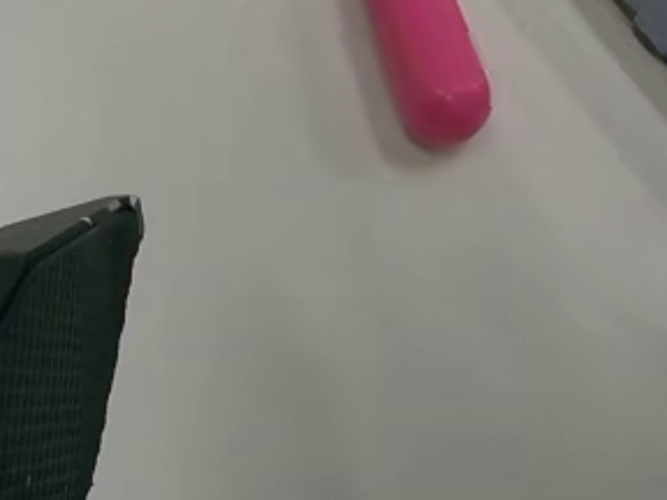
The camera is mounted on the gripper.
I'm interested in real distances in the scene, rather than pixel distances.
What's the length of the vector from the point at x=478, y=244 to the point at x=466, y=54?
42 mm
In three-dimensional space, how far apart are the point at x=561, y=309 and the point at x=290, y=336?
58 mm
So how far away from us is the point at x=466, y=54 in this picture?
195 mm
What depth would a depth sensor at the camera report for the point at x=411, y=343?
190 mm
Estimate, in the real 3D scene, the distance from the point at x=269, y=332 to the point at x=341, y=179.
39 mm
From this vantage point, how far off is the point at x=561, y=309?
197 mm
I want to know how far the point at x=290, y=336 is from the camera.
188 mm
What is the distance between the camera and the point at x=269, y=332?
187 mm
